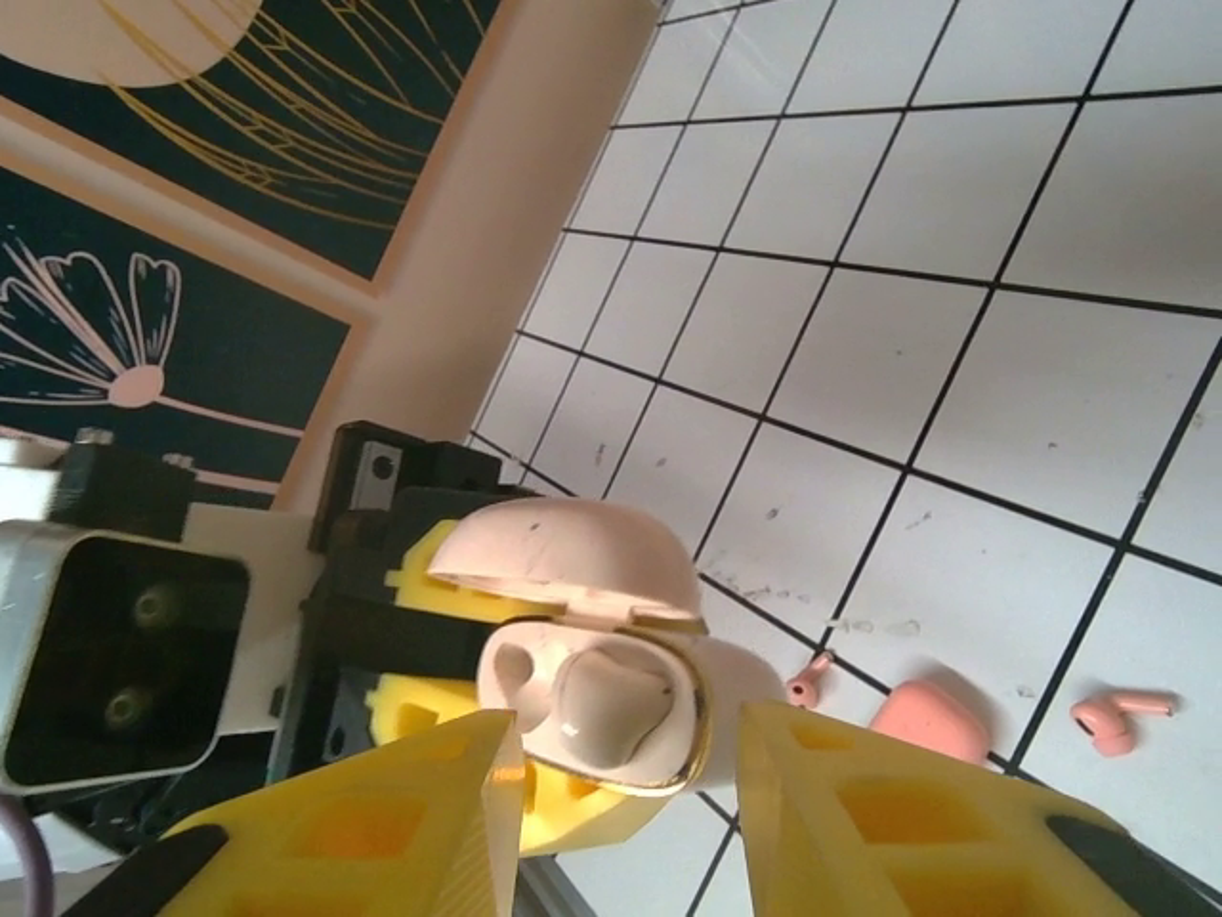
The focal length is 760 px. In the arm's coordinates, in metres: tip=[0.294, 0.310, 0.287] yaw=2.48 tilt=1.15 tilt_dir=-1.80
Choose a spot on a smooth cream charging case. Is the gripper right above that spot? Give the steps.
Smooth cream charging case: at (625, 702)
Going straight down, the gripper lands at: (692, 755)
Error right in the image: about -0.006 m
Error up in the image: about 0.007 m
Image right, in the arm's axes = (cos(yaw), sin(yaw)) = (cos(2.48), sin(2.48)) = (-0.789, 0.614)
Image up, in the arm's axes = (-sin(yaw), cos(yaw)) = (-0.614, -0.789)
Move = error right * image right + error up * image up = -0.006 * (-0.789, 0.614) + 0.007 * (-0.614, -0.789) = (0.000, -0.009) m
Target = tip + move = (0.294, 0.310) + (0.000, -0.009) = (0.294, 0.301) m
Distance to move = sqrt(0.000^2 + (-0.009)^2) = 0.009 m
Lined up (within 0.02 m)? 0.009 < 0.02, so yes
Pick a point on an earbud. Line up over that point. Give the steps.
Earbud: at (1100, 717)
Going straight down, the gripper lands at: (692, 755)
Error right in the image: about -0.004 m
Error up in the image: about 0.038 m
Image right, in the arm's axes = (cos(yaw), sin(yaw)) = (cos(2.48), sin(2.48)) = (-0.789, 0.614)
Image up, in the arm's axes = (-sin(yaw), cos(yaw)) = (-0.614, -0.789)
Move = error right * image right + error up * image up = -0.004 * (-0.789, 0.614) + 0.038 * (-0.614, -0.789) = (-0.020, -0.032) m
Target = tip + move = (0.294, 0.310) + (-0.020, -0.032) = (0.274, 0.278) m
Distance to move = sqrt((-0.020)^2 + (-0.032)^2) = 0.038 m
Lined up already (within 0.02 m)? 0.038 >= 0.02, so no
